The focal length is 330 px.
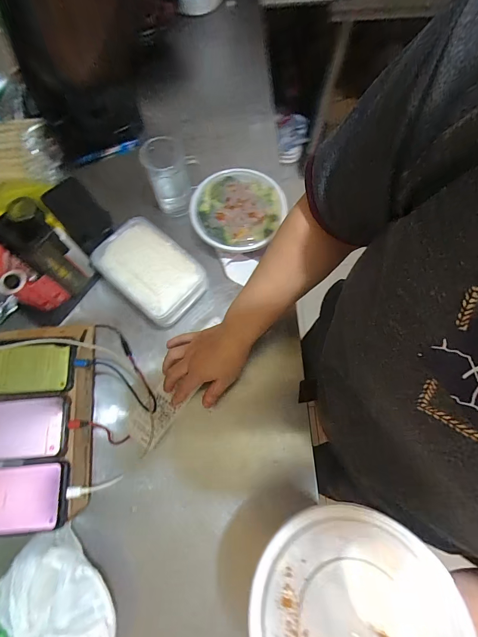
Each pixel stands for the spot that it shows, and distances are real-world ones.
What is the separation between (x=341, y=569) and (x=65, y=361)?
1.283 ft

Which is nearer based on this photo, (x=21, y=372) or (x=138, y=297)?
(x=21, y=372)

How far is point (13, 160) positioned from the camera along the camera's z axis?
609 mm

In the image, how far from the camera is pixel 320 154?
31.7cm

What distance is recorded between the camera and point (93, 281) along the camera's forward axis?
1.857 ft

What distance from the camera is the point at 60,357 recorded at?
0.44 metres

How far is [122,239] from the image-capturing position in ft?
1.72

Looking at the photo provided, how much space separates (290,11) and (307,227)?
1.18 metres

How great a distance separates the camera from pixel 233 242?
546mm

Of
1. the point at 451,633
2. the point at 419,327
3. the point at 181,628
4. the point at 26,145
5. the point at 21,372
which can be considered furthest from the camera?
the point at 26,145

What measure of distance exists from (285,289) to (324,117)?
4.984 feet

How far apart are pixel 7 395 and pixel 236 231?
405 mm

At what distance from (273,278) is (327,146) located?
160 millimetres

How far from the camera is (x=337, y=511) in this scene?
0.982 feet

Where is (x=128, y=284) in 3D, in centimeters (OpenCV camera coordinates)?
(-17.3, -5.3, 51.3)

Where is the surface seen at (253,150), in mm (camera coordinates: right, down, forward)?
(68, -787, 1540)

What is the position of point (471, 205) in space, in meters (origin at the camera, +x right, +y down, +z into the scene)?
(0.125, -0.061, 0.177)

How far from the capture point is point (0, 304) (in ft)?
1.88

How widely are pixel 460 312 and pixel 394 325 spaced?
40mm

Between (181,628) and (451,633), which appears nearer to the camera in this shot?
(451,633)

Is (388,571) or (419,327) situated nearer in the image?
(419,327)

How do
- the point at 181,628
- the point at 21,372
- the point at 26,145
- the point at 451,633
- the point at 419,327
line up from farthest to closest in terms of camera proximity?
1. the point at 26,145
2. the point at 181,628
3. the point at 21,372
4. the point at 451,633
5. the point at 419,327

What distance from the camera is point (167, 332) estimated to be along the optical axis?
1.812 feet
